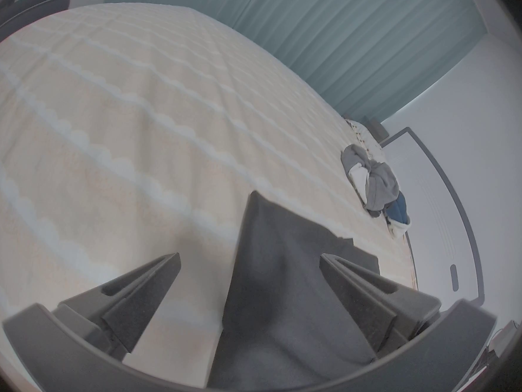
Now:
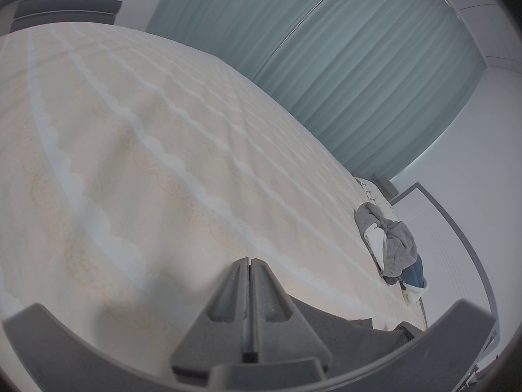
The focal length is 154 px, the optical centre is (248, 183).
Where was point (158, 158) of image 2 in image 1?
[174, 130]
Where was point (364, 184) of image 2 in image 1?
[354, 126]
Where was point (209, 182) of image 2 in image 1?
[215, 141]
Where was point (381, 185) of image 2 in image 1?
[372, 127]
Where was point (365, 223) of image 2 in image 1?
[350, 163]
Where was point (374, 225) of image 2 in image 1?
[359, 165]
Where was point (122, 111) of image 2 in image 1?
[129, 97]
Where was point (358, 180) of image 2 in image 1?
[349, 122]
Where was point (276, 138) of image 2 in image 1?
[263, 89]
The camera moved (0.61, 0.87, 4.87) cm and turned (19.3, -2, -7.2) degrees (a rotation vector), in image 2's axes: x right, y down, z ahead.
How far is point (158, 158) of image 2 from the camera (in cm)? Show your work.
Match in image 1: (174, 130)
Lens distortion: too large to triangulate
Estimated depth ~ 12.0 cm
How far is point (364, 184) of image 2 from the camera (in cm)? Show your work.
Match in image 1: (354, 126)
Lens distortion: too large to triangulate
Estimated depth ~ 107.4 cm
